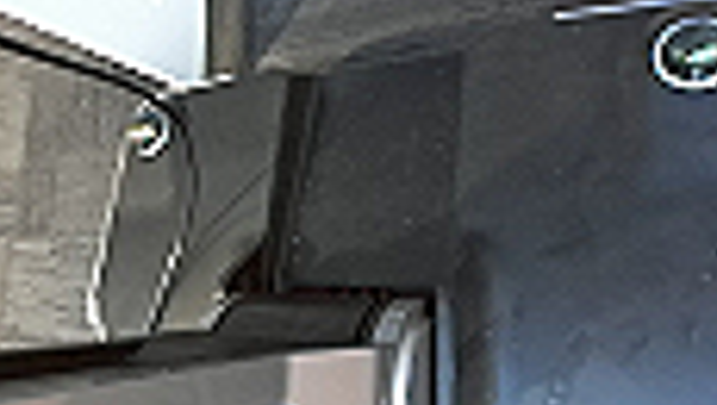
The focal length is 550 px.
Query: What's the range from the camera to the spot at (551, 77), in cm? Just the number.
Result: 44.2
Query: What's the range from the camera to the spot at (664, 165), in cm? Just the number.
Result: 38.7
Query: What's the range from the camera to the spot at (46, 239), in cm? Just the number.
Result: 109.2
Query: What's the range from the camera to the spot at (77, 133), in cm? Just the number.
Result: 108.7
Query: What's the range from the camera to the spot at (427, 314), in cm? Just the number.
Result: 39.7
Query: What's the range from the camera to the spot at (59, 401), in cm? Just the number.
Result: 18.4
